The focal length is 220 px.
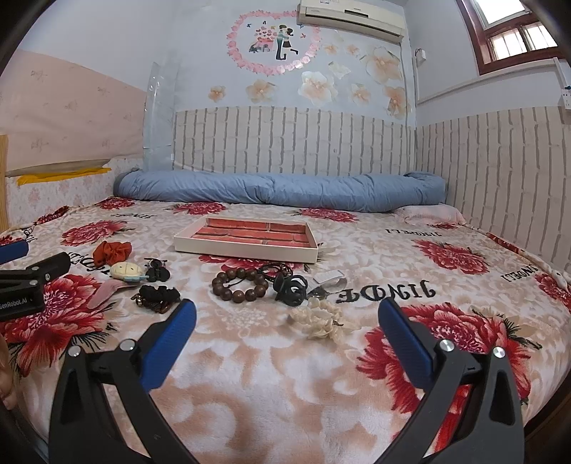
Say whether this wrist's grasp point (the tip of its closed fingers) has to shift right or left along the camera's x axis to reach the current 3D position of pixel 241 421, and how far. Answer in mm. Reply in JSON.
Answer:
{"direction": "left", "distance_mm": 37}

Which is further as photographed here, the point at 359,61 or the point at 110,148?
the point at 359,61

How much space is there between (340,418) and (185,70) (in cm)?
196.8

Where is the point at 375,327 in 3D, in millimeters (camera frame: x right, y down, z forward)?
(121, 126, 261)

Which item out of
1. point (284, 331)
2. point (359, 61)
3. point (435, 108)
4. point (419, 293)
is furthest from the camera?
point (359, 61)

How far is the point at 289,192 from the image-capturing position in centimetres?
107.5

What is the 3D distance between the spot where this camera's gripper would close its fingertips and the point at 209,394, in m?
0.126

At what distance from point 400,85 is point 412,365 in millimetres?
1895

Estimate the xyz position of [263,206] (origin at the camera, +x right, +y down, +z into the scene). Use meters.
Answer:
(-0.106, -0.133, 1.042)

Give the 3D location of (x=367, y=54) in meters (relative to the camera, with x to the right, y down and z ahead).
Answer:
(0.623, -1.389, 1.182)

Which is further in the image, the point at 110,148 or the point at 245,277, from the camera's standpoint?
the point at 110,148

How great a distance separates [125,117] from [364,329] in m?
1.656

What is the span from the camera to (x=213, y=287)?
0.332 m

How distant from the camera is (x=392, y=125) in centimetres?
135.5

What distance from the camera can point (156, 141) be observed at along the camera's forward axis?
135.9cm

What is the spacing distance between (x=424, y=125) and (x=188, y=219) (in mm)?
1627

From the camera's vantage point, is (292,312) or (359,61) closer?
(292,312)

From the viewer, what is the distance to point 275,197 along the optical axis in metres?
1.076

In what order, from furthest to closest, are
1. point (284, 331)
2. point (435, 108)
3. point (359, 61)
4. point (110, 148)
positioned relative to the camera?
point (359, 61) → point (435, 108) → point (110, 148) → point (284, 331)

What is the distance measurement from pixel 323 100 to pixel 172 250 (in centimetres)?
139.4

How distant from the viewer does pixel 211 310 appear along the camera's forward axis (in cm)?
28.2

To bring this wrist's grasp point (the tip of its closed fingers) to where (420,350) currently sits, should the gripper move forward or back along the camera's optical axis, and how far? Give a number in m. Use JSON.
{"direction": "back", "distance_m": 0.064}

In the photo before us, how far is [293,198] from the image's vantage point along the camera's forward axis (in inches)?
42.28

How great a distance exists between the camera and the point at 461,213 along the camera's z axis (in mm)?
925

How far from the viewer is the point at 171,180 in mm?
1072

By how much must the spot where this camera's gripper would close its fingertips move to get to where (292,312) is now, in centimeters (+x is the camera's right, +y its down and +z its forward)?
(0.7, 5.9, 12.7)

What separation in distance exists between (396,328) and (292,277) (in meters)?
0.250
